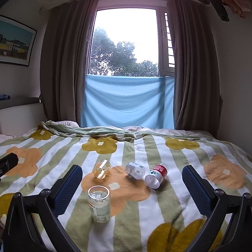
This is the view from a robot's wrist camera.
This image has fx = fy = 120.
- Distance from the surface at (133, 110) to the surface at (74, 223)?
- Around 124.5 centimetres.
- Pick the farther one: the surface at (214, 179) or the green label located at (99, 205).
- The surface at (214, 179).
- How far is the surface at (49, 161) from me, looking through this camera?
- Around 56.0 centimetres.
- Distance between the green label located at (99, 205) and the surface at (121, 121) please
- Around 117.1 centimetres.
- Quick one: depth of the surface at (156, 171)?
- Around 42.8 centimetres.
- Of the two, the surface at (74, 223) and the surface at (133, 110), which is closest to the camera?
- The surface at (74, 223).
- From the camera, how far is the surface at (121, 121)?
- Around 139.1 centimetres.
